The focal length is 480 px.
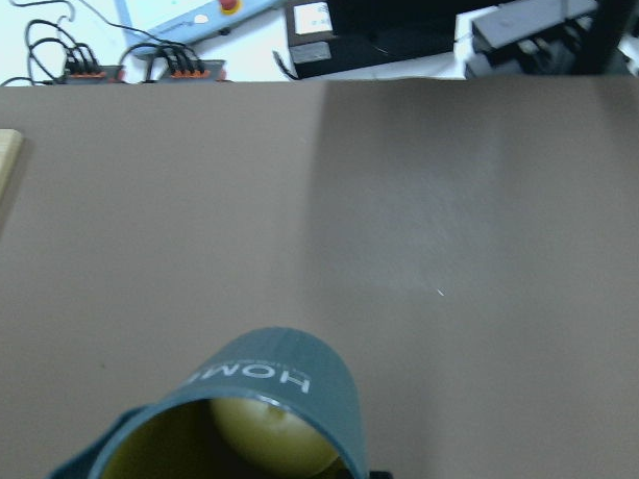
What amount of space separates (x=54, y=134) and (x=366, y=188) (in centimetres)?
39.9

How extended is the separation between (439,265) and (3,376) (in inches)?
18.02

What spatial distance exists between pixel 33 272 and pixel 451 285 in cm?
44.9

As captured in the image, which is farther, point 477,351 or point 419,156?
point 419,156

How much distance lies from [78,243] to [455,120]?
17.01 inches

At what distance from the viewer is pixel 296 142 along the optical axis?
53.2cm

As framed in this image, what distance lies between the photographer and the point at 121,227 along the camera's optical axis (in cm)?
53.5

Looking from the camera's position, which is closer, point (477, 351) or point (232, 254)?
point (477, 351)

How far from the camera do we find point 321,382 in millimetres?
162

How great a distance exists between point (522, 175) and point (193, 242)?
0.342 m

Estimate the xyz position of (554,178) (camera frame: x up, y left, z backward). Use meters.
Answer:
(0.059, -0.227, -0.464)

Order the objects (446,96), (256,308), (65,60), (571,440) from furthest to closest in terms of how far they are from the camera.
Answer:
1. (65,60)
2. (446,96)
3. (256,308)
4. (571,440)

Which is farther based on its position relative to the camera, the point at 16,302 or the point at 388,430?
the point at 16,302

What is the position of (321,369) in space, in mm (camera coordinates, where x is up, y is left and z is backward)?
(-47, -1, -173)

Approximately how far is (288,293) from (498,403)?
212 mm

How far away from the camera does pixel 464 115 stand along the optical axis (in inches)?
19.89

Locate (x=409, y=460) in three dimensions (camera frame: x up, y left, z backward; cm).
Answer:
(-18.5, -7.5, -40.3)

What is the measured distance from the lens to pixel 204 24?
0.709 meters

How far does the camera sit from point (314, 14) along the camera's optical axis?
0.644 metres

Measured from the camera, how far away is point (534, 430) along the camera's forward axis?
1.292 feet

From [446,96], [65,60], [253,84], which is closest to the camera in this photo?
[446,96]

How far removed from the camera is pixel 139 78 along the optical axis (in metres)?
0.693

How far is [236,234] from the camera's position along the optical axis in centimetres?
50.6
